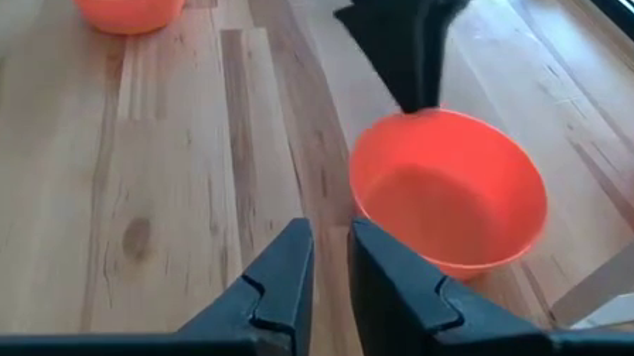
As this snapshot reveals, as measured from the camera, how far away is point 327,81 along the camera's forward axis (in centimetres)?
39.9

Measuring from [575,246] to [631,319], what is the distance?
53 millimetres

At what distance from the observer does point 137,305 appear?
264 millimetres

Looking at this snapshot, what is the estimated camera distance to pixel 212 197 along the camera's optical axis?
31.5 cm

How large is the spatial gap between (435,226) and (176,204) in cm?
17.4

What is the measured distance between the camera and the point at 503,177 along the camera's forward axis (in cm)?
30.2

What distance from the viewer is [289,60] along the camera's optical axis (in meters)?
0.413

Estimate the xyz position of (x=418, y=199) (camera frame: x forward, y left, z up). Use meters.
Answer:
(0.323, -0.069, -0.015)

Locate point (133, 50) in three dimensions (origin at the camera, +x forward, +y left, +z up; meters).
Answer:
(0.405, 0.167, 0.117)

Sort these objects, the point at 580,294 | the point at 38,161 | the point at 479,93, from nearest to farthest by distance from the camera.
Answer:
the point at 580,294 → the point at 38,161 → the point at 479,93

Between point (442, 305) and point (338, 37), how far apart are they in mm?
401

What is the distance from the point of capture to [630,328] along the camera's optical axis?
29.1 centimetres

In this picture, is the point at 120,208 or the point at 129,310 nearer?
the point at 129,310

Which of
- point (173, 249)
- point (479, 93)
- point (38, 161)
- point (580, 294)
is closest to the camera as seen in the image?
point (580, 294)

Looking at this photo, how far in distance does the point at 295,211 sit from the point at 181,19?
0.817ft

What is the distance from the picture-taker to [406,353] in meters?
0.069

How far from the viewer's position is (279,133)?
1.170 feet

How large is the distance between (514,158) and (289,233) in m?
0.239

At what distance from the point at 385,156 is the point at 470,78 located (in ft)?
0.486

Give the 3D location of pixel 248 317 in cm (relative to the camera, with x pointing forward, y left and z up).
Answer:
(6.2, 0.9, -1.9)

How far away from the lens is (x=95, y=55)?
395mm

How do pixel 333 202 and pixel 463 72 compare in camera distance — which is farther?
pixel 463 72

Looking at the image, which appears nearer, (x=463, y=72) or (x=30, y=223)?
(x=30, y=223)
